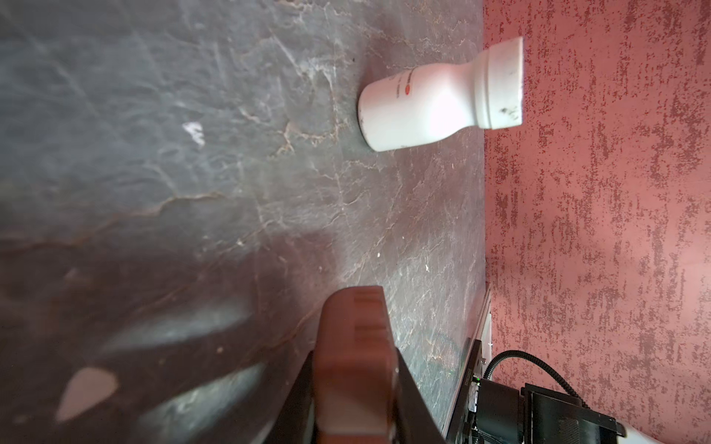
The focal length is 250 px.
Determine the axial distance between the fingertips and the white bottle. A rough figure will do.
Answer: About 6 cm.
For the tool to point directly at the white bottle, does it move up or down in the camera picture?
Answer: That's a move up.
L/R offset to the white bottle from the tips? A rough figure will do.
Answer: I'd say 4 cm to the right.
